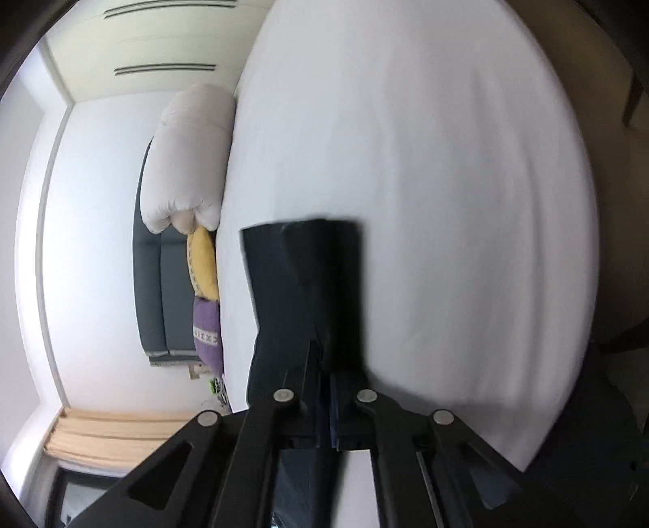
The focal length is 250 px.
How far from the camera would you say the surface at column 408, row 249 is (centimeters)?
9.8 centimeters

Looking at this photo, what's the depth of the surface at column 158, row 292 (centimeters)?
175.5 centimeters

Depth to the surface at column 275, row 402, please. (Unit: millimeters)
75 millimeters

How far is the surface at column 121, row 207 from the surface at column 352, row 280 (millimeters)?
2462 millimeters

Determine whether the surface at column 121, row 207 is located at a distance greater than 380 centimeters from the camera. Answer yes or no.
no

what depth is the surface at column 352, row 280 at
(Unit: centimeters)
12.5 centimeters

